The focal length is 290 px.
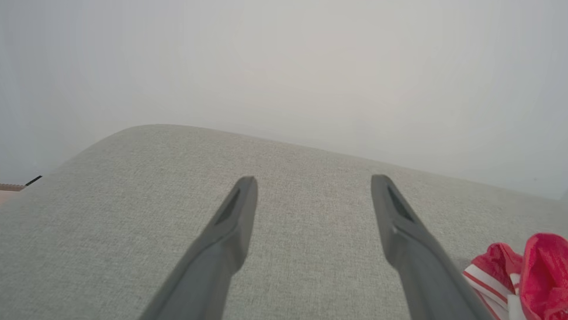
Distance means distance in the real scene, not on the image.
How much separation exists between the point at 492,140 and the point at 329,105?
394mm

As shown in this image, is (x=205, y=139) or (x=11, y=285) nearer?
(x=11, y=285)

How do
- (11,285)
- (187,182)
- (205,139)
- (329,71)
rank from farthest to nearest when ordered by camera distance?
1. (329,71)
2. (205,139)
3. (187,182)
4. (11,285)

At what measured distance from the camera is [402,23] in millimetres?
510

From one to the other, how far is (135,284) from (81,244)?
6.8 centimetres

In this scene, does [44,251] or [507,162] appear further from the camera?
[507,162]

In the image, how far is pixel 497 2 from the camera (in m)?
0.461

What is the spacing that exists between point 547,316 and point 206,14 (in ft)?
2.084

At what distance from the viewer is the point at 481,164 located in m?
0.649

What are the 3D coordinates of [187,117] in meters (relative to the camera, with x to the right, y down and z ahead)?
(-0.220, -0.100, 0.683)

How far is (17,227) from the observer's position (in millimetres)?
273

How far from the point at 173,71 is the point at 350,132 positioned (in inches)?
16.06

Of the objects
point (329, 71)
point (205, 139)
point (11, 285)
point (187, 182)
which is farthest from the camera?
point (329, 71)

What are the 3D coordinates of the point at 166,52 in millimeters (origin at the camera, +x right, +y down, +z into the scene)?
(-243, -225, 611)

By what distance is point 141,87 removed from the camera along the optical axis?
66.1cm

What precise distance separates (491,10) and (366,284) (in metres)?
0.552

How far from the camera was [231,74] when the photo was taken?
61.4 centimetres

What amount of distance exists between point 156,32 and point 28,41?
11.64 inches

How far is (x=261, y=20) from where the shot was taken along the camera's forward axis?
547mm

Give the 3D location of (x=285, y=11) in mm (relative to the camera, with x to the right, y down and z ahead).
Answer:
(2, -285, 532)

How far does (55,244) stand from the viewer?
258 millimetres

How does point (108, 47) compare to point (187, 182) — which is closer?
point (187, 182)

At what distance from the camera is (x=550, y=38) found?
480mm
